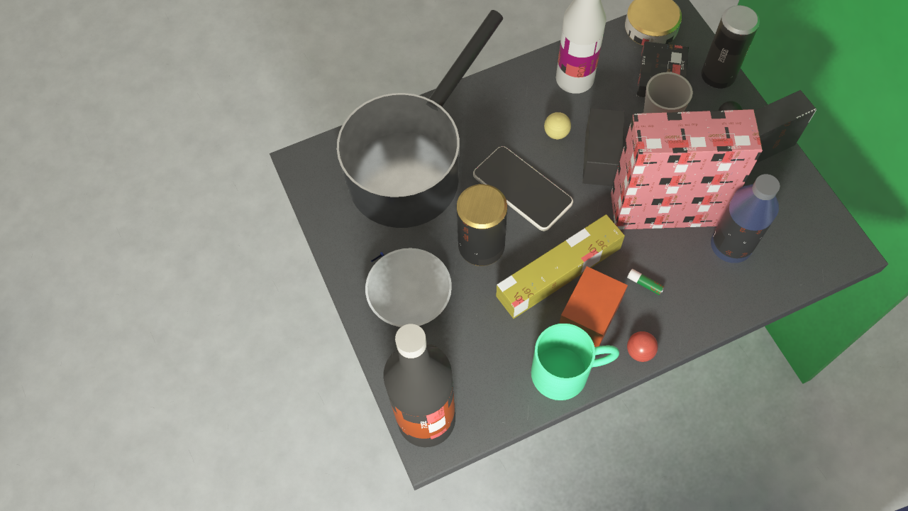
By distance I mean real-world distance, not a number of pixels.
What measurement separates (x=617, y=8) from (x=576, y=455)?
4.019 feet

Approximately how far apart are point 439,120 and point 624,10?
1.289m

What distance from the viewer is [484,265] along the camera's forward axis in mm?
1213

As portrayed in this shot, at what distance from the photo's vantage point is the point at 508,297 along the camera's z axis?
1150mm

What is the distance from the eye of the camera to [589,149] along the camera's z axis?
122.6cm

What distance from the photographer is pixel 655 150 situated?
1057 mm

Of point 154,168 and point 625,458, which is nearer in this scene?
point 625,458

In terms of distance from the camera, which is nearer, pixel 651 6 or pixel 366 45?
pixel 651 6

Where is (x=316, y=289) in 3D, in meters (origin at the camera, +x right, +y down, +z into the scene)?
(-0.319, 0.078, 2.012)

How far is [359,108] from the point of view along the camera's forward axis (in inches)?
48.19

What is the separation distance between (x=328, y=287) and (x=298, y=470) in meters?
0.762

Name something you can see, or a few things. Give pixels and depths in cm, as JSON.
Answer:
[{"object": "can", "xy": [730, 46], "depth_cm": 124.7}, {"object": "box", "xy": [603, 146], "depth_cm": 122.7}]

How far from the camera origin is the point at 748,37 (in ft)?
4.029

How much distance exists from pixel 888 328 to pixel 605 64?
1041 millimetres

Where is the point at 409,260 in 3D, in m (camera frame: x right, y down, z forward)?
(-0.062, 0.006, 1.206)

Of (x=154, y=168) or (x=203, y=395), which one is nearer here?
(x=203, y=395)

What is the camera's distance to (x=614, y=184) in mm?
1229

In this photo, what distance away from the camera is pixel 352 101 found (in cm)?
223.8
